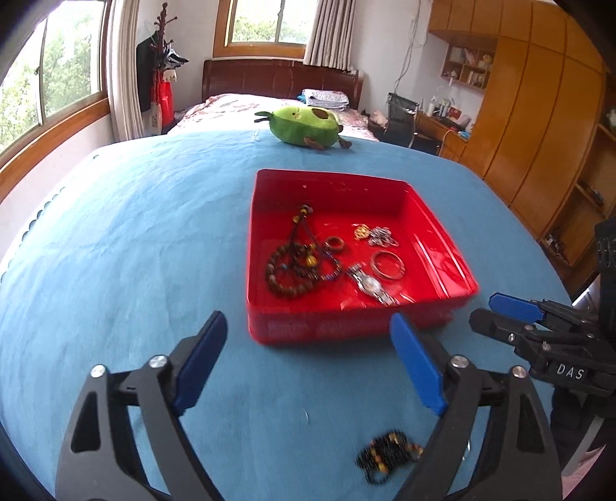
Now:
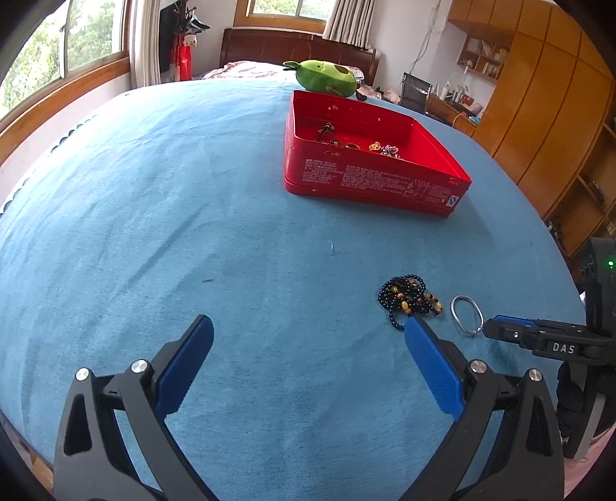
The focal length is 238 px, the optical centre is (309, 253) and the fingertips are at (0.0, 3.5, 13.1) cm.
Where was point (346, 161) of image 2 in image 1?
[318, 320]
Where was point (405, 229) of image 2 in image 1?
[390, 368]
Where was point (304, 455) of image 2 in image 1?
out of view
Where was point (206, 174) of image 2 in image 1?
[164, 321]
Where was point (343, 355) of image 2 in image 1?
out of view
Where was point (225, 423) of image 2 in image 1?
out of view
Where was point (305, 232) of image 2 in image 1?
[277, 402]
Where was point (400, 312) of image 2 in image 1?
[377, 471]
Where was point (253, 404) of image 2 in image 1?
out of view
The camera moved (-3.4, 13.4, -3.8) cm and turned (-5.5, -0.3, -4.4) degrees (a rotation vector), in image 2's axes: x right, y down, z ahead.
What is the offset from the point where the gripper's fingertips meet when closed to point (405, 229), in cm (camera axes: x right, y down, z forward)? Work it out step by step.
In image 1: (390, 368)
Lens distortion: too large to triangulate
Estimated depth ≈ 26.8 cm
Right of the camera ≈ 11.5 cm
Down from the camera ≈ -2.9 cm
From the fingertips = (right, down, depth) - fingertips = (11.5, -2.9, 26.8) - (0.0, 3.5, 13.1) = (11.5, -6.4, 13.7) cm
Between the fingers? no
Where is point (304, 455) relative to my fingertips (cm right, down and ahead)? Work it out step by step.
In image 1: out of view, so can't triangulate
Estimated depth ≈ 11.6 cm
Right of the camera ≈ -0.3 cm
Down from the camera ≈ 13.5 cm
From the fingertips = (right, down, depth) - fingertips = (-0.3, 13.5, 11.6) - (0.0, 3.5, 13.1) = (-0.3, 10.0, -1.5) cm
Between the fingers? no
